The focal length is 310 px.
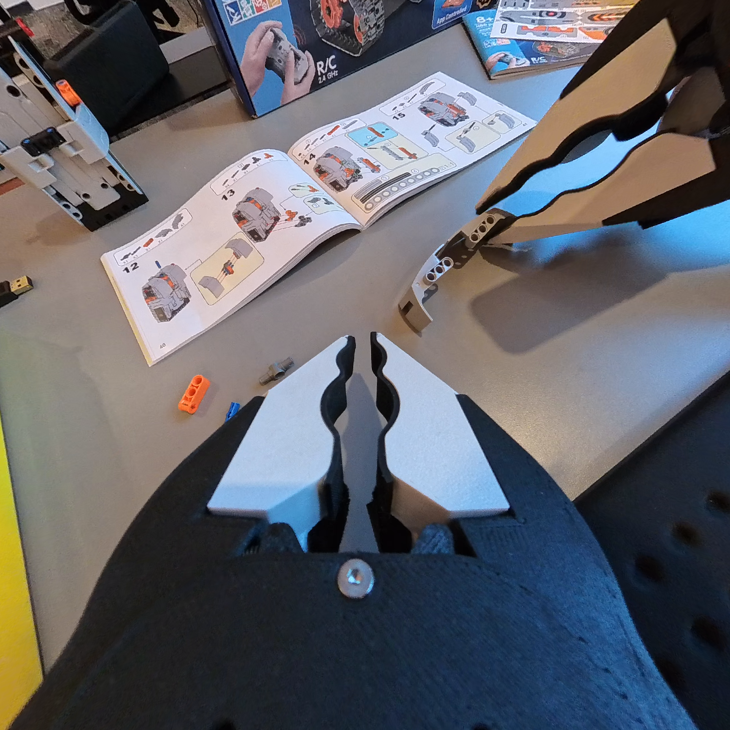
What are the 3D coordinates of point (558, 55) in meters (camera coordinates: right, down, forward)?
(0.188, -0.301, 0.297)

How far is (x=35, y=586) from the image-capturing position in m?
0.16

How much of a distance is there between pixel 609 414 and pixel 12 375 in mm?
387

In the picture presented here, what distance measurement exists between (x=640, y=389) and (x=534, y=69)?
0.33 m

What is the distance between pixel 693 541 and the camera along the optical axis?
123mm

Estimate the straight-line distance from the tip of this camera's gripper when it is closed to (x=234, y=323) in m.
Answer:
0.11

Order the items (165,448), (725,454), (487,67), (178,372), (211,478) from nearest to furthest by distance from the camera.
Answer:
(211,478) → (725,454) → (165,448) → (178,372) → (487,67)

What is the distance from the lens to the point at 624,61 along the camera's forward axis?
5.51 inches

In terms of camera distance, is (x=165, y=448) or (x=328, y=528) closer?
(x=328, y=528)

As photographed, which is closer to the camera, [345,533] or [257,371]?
[345,533]

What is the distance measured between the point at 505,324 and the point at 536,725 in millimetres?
185

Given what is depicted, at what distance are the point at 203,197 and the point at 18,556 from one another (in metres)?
0.27

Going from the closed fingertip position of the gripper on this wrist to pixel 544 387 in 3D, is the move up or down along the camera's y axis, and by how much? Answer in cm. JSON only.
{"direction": "down", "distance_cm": 2.7}

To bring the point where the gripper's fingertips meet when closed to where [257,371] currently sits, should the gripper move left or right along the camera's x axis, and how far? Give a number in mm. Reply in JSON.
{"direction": "left", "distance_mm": 69}

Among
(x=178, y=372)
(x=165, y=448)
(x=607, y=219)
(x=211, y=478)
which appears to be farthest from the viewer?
(x=178, y=372)

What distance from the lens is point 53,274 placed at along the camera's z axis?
0.837 feet

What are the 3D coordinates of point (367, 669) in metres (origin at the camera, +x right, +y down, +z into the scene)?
(0.000, 0.041, 0.041)

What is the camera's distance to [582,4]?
0.33 meters

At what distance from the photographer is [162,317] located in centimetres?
22.2

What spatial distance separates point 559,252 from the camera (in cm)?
21.1

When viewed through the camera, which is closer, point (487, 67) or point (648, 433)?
point (648, 433)

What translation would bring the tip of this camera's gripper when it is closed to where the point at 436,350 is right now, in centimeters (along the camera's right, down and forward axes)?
(4.5, 0.5, 3.9)

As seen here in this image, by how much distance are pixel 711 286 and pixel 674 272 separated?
0.81 inches

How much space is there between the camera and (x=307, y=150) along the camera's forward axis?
273 mm

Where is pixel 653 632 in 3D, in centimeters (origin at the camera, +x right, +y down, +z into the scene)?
(10.7, 9.9, 11.3)

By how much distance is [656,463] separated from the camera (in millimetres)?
140

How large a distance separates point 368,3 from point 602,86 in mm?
275
